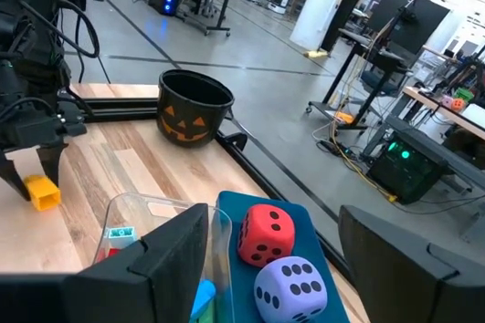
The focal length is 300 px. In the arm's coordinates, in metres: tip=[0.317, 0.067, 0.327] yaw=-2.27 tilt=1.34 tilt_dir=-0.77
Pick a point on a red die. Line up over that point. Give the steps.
Red die: pixel (268, 229)
Going straight down, the gripper lands: below the picture
Error right in the picture ≈ 0.114 m
Error up in the picture ≈ 0.265 m
Picture right, in the arm's axes = (cos(yaw), sin(yaw)) = (cos(-2.27), sin(-2.27)) = (-0.644, -0.765)
Picture up, in the arm's axes = (-sin(yaw), cos(yaw)) = (0.765, -0.644)
Move = error right × picture right + error up × picture up = 0.114 × (-0.644, -0.765) + 0.265 × (0.765, -0.644) = (0.129, -0.258) m
New position = tip + move = (0.317, 0.067) + (0.129, -0.258) = (0.446, -0.191) m
Length of the move = √(0.129² + (-0.258)²) = 0.288 m
Already lined up (within 0.02 m)? 0.288 ≥ 0.02, so no
